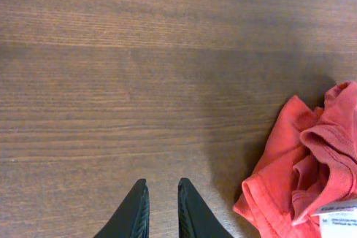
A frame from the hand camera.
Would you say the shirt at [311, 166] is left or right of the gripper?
right
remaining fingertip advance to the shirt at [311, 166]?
10.7 cm
